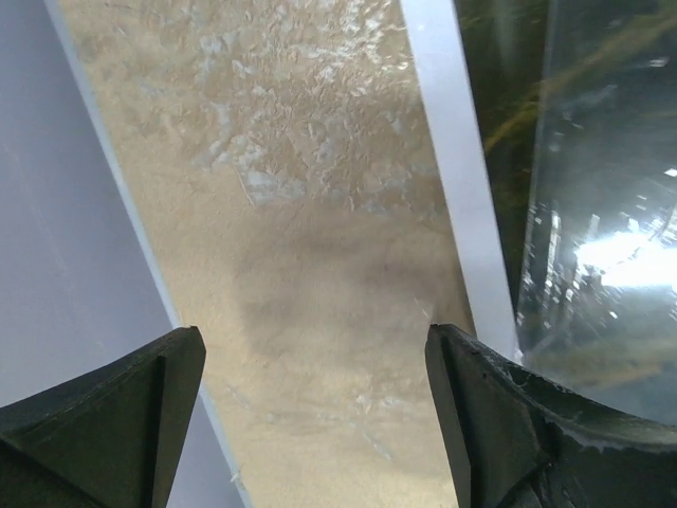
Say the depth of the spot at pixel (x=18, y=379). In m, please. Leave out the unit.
0.175
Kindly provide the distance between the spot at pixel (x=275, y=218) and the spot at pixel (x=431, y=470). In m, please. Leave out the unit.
0.118
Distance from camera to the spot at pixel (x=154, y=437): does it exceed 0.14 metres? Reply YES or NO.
NO
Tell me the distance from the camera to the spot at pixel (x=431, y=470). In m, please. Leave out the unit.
0.181
